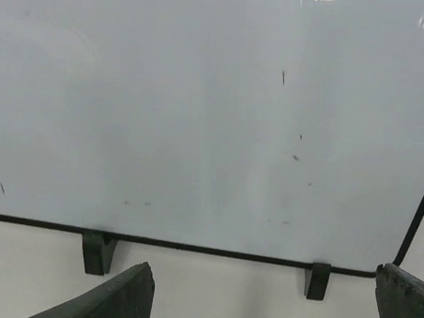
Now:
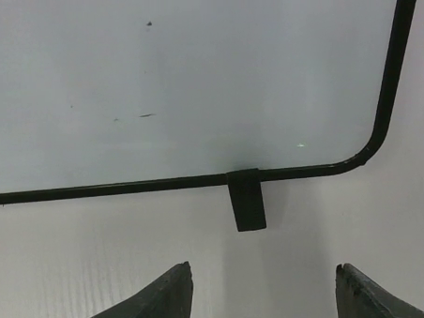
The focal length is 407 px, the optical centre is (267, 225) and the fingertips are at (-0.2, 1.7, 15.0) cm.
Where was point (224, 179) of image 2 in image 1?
[311, 266]
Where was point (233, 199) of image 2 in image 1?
[311, 278]
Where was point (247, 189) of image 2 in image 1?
[321, 275]
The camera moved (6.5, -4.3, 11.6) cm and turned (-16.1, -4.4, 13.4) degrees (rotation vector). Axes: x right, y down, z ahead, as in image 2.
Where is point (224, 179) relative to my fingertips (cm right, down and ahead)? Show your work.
Same point in image 1: (311, 266)
Lens distortion: small
Without the rotation = (311, 266) rotated by (16.1, 4.4, -13.4) degrees = (339, 136)
Parallax in x = 339 - 224 = 115 px
Pixels from centre = 339 - 267 = 72 px
Depth = (focal length * move right - pixels from centre * move ahead) / parallax = (407 * 6.5 - 72 * 11.6) / 115 = (2645.5 - 835.2) / 115 = 1810.3 / 115 = 15.7 cm
Right of the camera = (x - centre x) * depth / focal length = (224 - 267) * 15.7 / 407 = -1.7 cm
Down from the camera = (y - centre y) * depth / focal length = (179 - 225) * 15.7 / 407 = -1.8 cm
Offset = (right, down, depth) - fingertips = (-1.7, -1.8, 15.7) - (-0.2, 1.7, 15.0) = (-1.5, -3.5, 0.7) cm
Between the fingers? no
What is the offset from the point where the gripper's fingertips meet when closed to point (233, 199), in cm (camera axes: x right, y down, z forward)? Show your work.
Same point in image 1: (311, 278)
Lens distortion: small
Without the rotation = (311, 278) rotated by (16.1, 4.4, -13.4) degrees = (341, 148)
Parallax in x = 341 - 233 = 108 px
Pixels from centre = 341 - 267 = 74 px
Depth = (focal length * move right - pixels from centre * move ahead) / parallax = (407 * 6.5 - 74 * 11.6) / 108 = (2645.5 - 858.4) / 108 = 1787.1 / 108 = 16.5 cm
Right of the camera = (x - centre x) * depth / focal length = (233 - 267) * 16.5 / 407 = -1.4 cm
Down from the camera = (y - centre y) * depth / focal length = (199 - 225) * 16.5 / 407 = -1.1 cm
Offset = (right, down, depth) - fingertips = (-1.4, -1.1, 16.5) - (-0.2, 1.7, 15.0) = (-1.2, -2.8, 1.5) cm
Between the fingers? no
